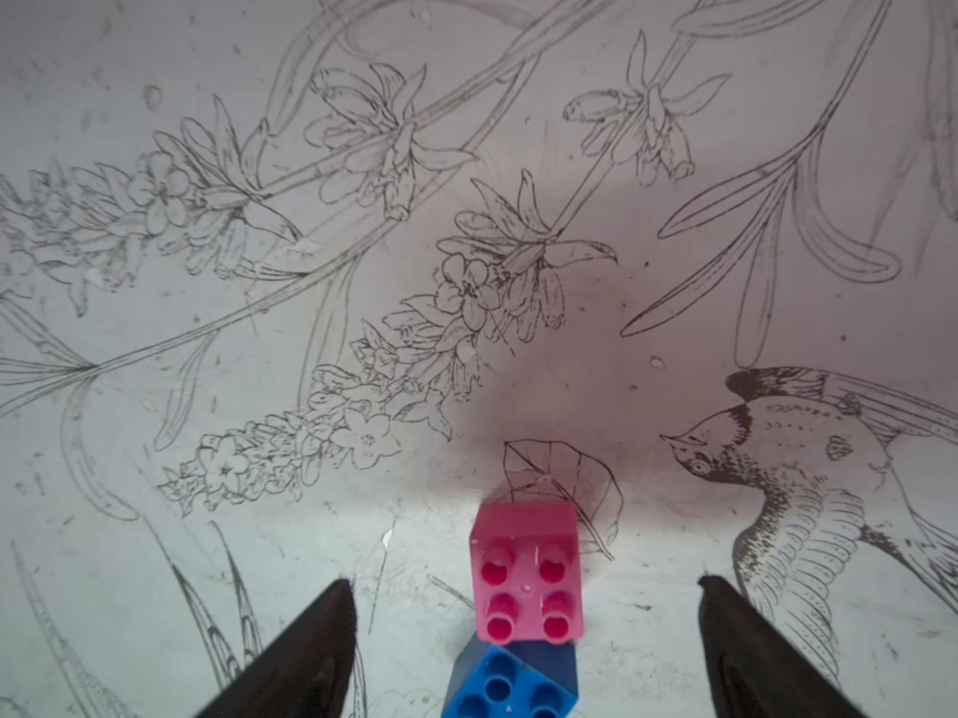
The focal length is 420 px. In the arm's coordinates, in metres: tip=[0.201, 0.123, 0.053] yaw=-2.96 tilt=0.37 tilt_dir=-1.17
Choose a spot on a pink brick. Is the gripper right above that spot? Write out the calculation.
Pink brick: at (525, 566)
Spot straight below the gripper: (536, 543)
Offset right in the image ≈ -0.003 m
Offset up in the image ≈ -0.008 m
Image right, in the arm's axes = (cos(yaw), sin(yaw)) = (cos(-2.96), sin(-2.96)) = (-0.984, -0.181)
Image up, in the arm's axes = (-sin(yaw), cos(yaw)) = (0.181, -0.984)
Move = offset right × image right + offset up × image up = -0.003 × (-0.984, -0.181) + (-0.008) × (0.181, -0.984) = (0.002, 0.008) m
Goal = tip + move = (0.201, 0.123) + (0.002, 0.008) = (0.203, 0.131) m
Distance to move = √(0.002² + 0.008²) = 0.008 m
Lined up (within 0.02 m)? 0.008 < 0.02, so yes
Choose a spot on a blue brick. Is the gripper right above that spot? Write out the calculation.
Blue brick: at (513, 687)
Spot straight below the gripper: (536, 543)
Offset right in the image ≈ -0.006 m
Offset up in the image ≈ -0.043 m
Image right, in the arm's axes = (cos(yaw), sin(yaw)) = (cos(-2.96), sin(-2.96)) = (-0.984, -0.181)
Image up, in the arm's axes = (-sin(yaw), cos(yaw)) = (0.181, -0.984)
Move = offset right × image right + offset up × image up = -0.006 × (-0.984, -0.181) + (-0.043) × (0.181, -0.984) = (-0.002, 0.043) m
Goal = tip + move = (0.201, 0.123) + (-0.002, 0.043) = (0.199, 0.166) m
Distance to move = √((-0.002)² + 0.043²) = 0.043 m
Lined up (within 0.02 m)? 0.043 ≥ 0.02, so no
